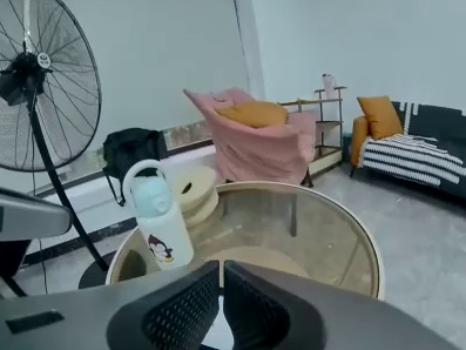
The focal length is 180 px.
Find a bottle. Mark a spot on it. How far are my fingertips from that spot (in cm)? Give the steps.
Where the fingertips would meet: at (213, 262), depth: about 10.7 cm
Bottle: at (161, 224), depth: about 28.2 cm
Forward = object depth - fingertip depth = 28.2 - 10.7 = 17.5 cm
Right of the fingertips: about -9.9 cm
Down from the fingertips: about 2.4 cm
Straight-line distance = sqrt(forward^2 + right^2 + down^2) = sqrt(17.5^2 + (-9.9)^2 + 2.4^2) = 20.2 cm
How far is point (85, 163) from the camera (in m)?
1.143
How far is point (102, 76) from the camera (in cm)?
97.8
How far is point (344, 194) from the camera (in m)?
1.188
